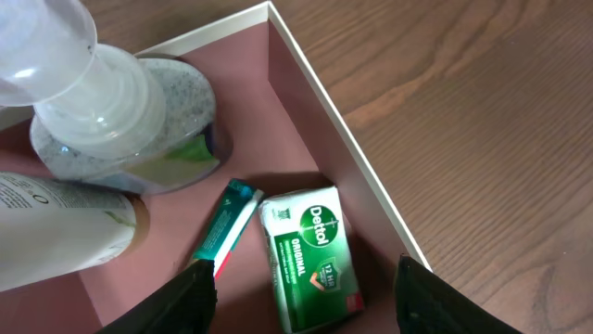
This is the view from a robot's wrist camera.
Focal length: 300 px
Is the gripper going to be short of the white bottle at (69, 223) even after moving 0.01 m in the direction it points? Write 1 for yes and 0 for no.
1
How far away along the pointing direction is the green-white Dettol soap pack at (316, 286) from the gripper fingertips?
~0.072 m
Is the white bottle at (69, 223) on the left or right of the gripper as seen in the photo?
Left
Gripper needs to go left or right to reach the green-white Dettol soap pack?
Right
